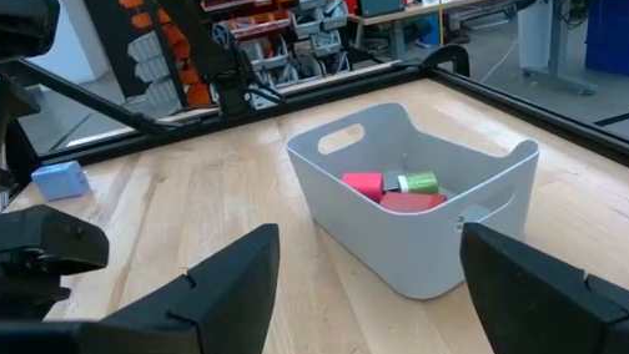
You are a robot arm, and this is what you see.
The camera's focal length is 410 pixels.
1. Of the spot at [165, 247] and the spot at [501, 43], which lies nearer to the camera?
The spot at [165, 247].
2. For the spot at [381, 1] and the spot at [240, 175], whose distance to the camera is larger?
The spot at [381, 1].
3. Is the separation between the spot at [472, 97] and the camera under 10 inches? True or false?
False.
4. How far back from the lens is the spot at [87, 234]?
7.8 inches.
